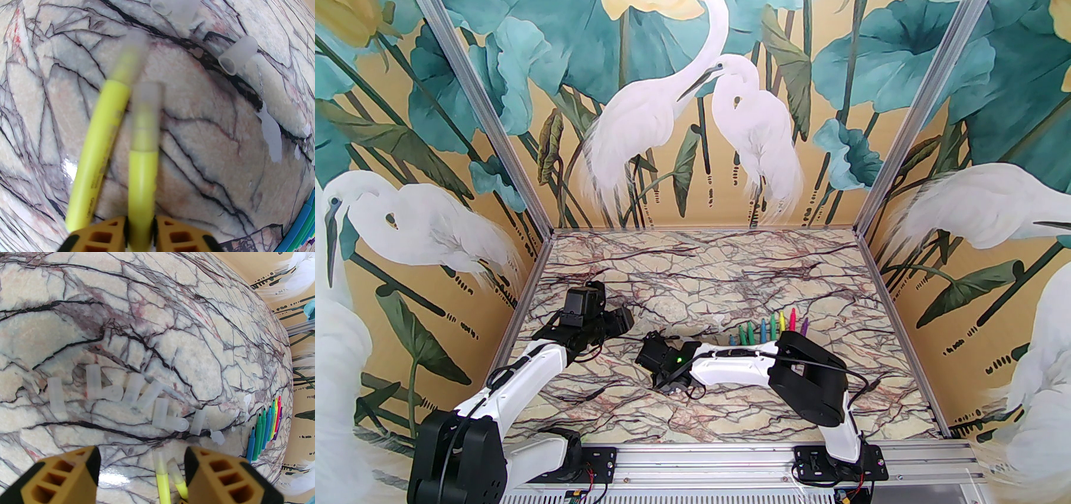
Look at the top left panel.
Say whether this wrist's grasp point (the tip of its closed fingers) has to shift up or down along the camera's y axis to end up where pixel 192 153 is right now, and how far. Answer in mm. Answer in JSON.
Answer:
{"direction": "up", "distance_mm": 34}

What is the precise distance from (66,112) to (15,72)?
6.6 centimetres

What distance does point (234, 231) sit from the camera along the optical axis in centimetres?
9.2

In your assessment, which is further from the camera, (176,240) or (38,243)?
(38,243)

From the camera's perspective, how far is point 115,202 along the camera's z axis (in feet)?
0.31

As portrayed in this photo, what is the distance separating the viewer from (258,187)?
0.305ft

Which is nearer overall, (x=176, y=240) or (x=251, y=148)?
(x=176, y=240)

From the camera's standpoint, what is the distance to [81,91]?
95 mm

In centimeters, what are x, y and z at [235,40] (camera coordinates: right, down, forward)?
(7.2, -6.6, 9.6)

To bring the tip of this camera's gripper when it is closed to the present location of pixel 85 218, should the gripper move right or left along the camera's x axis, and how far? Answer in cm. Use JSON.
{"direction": "left", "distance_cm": 3.5}

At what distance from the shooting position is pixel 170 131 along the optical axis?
0.310 ft

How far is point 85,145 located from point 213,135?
7.5 cm

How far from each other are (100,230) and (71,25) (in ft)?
0.43

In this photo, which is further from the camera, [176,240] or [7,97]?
[7,97]

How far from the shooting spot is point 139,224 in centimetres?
8.0

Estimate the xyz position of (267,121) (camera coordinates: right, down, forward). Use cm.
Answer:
(9.3, -0.5, 9.4)

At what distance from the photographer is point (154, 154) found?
8.3 cm

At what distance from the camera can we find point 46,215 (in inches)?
3.67

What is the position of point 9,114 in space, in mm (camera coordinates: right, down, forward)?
(-102, -10, 95)

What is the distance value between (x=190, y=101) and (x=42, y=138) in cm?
9.7

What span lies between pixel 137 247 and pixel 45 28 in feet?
0.56

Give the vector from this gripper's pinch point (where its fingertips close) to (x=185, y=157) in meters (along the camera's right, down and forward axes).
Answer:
(0.023, -0.031, 0.004)

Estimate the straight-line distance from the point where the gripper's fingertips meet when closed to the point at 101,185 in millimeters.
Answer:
30

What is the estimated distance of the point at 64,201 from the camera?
0.09m
